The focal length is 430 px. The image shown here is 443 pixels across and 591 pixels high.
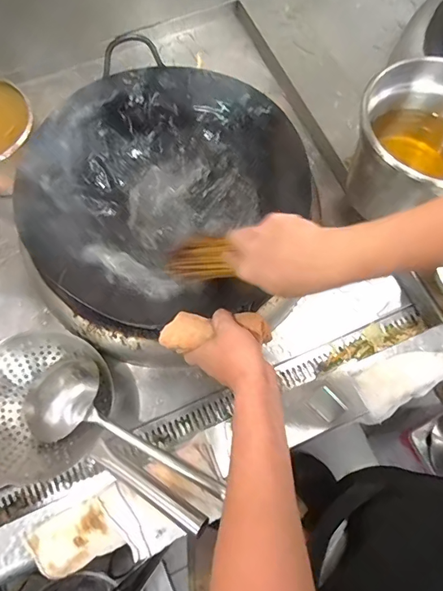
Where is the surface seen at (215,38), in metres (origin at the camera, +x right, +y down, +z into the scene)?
(-0.014, -0.627, 1.051)

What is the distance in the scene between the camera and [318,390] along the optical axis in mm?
708

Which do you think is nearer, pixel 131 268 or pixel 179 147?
pixel 131 268

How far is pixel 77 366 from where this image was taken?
0.686 meters

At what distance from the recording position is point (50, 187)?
0.667 m

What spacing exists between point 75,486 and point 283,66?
927 millimetres

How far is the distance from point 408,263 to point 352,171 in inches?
16.22

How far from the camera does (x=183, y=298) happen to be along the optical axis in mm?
663

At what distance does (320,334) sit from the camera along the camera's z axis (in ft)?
2.664

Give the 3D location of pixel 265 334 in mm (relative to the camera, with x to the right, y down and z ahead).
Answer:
(54, 48, 529)

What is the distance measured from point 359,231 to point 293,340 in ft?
1.361

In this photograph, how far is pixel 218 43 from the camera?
1.049 meters

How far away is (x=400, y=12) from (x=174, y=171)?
76.0 cm

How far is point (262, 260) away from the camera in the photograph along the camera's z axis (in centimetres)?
45.4

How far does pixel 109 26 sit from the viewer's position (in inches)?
50.22

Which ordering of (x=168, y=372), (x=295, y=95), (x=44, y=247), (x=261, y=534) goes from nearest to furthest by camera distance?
(x=261, y=534) < (x=44, y=247) < (x=168, y=372) < (x=295, y=95)

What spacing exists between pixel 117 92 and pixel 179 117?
111 mm

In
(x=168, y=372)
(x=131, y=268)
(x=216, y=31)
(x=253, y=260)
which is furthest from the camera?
(x=216, y=31)

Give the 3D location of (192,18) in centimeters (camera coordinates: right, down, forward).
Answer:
(-7.0, -66.5, 103.3)

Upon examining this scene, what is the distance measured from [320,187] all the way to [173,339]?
0.554 meters

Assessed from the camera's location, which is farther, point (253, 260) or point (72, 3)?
point (72, 3)

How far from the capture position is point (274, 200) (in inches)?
26.88

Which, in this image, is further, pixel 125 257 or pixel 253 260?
pixel 125 257
